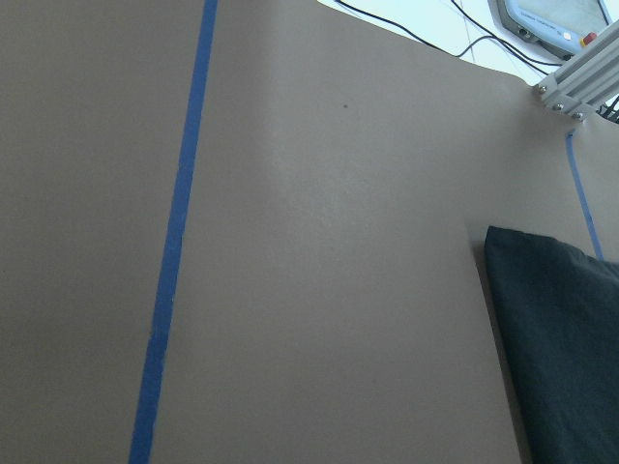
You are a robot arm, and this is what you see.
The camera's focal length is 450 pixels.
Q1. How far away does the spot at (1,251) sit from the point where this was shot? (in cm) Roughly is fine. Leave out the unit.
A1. 23

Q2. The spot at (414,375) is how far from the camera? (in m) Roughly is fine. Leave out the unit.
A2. 0.30

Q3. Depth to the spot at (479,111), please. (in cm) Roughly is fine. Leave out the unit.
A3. 45

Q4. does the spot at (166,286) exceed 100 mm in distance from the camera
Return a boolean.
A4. true

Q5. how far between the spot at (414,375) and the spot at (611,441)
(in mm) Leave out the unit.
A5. 186

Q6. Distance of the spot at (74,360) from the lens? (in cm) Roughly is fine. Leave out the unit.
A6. 22

